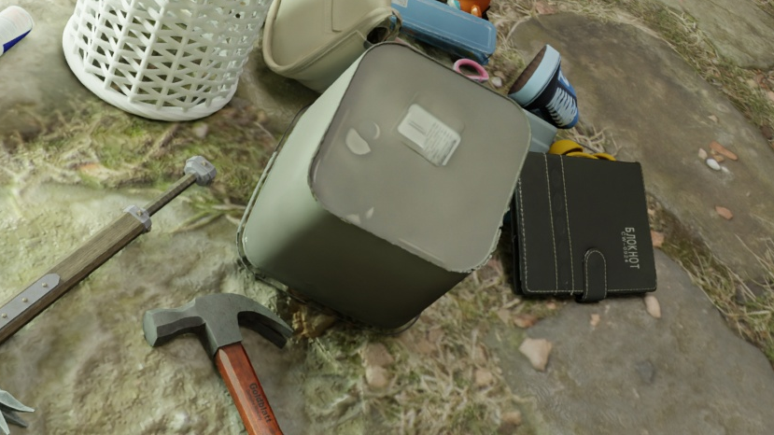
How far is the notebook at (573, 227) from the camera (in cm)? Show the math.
Opposite edges: (581, 156), (581, 302)
Real span across the view: about 16.9 cm
Apparent span = 302 - 156 = 146 px
Focal length: about 860 px
Depth = focal length * real span / apparent span = 860 * 16.9 / 146 = 99.5 cm
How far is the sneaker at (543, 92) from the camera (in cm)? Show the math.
Opposite edges: (519, 75), (578, 121)
Real span across the view: about 9.8 cm
Apparent span = sqrt((578 - 519)^2 + (121 - 75)^2) = 75 px
Depth = focal length * real span / apparent span = 860 * 9.8 / 75 = 112.4 cm
